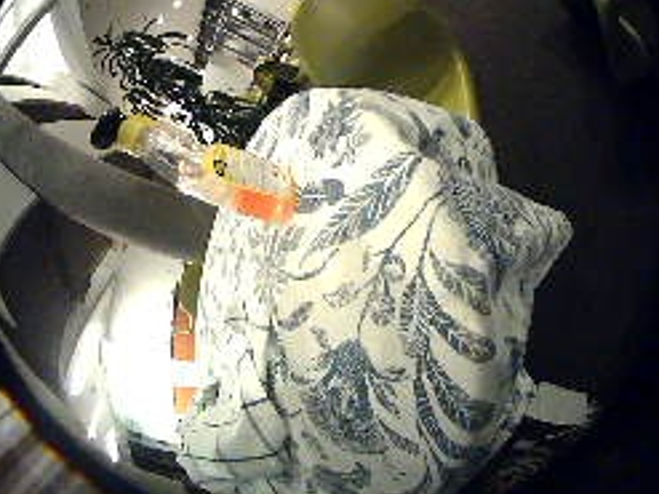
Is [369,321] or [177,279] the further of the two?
[177,279]

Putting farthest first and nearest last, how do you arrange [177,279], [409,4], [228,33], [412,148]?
[177,279] > [228,33] > [409,4] > [412,148]

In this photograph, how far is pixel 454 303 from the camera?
0.268 feet

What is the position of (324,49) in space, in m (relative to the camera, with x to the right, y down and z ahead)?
(-0.016, -0.586, 0.409)

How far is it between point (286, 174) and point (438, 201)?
17.7 centimetres

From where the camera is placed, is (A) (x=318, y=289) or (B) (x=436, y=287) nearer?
(B) (x=436, y=287)

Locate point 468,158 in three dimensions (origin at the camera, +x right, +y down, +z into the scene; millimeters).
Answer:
(239, -131, 274)

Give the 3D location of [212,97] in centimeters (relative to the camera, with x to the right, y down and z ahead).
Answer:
(-107.6, -122.6, 125.8)

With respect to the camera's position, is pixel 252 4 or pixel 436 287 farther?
pixel 252 4

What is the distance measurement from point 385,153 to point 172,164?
0.186 m

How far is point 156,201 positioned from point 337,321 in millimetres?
1944

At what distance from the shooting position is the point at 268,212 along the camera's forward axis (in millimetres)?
197

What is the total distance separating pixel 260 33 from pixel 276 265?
16.443ft

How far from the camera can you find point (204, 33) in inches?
83.05

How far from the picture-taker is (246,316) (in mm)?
250

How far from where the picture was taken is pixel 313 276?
16.6 cm

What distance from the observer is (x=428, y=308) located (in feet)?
0.298

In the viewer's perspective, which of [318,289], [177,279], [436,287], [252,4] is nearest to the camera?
[436,287]

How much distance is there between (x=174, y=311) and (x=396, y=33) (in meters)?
5.881

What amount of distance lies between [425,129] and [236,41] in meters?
5.097

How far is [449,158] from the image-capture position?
242mm

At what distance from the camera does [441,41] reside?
0.284 metres

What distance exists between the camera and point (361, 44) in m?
0.363
